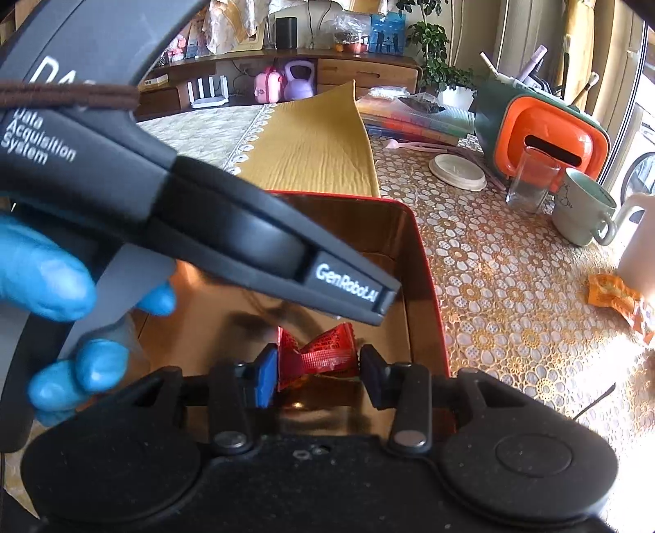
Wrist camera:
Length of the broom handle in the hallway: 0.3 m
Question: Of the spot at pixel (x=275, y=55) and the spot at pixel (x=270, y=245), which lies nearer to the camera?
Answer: The spot at pixel (x=270, y=245).

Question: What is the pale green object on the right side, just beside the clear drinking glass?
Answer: A mug

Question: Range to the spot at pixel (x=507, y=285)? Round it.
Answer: About 24 centimeters.

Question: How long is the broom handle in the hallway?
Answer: 0.3 m

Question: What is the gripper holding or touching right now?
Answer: It is holding a small candy in a shiny red wrapper.

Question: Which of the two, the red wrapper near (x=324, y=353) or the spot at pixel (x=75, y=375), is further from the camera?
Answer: The red wrapper near (x=324, y=353).

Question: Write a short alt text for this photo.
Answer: Gripper with a wrapped candy above a tray

